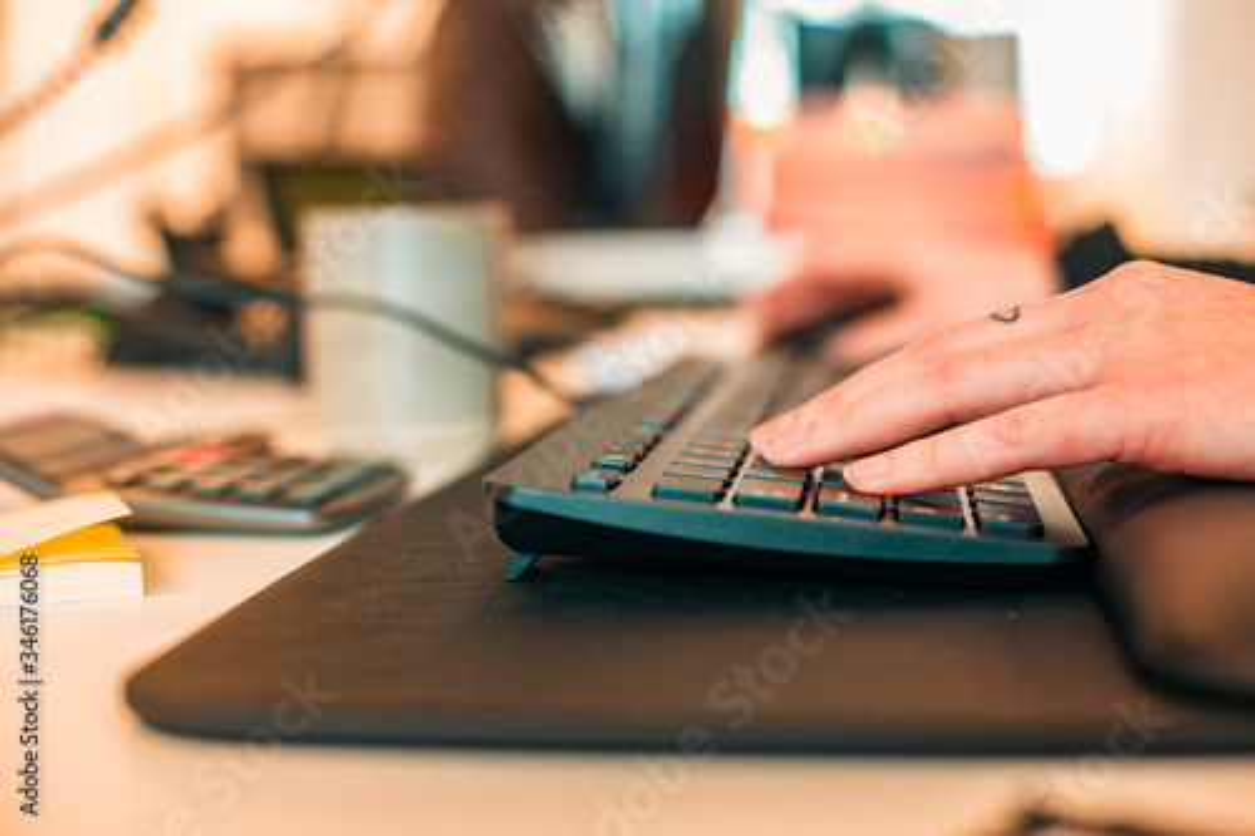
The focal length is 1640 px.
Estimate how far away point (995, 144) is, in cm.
89.2
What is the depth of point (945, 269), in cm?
77.8
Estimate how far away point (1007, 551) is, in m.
0.405
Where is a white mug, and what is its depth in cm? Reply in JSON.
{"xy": [390, 352], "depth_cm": 61.0}
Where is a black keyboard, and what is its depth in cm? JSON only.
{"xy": [756, 505], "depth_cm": 40.9}
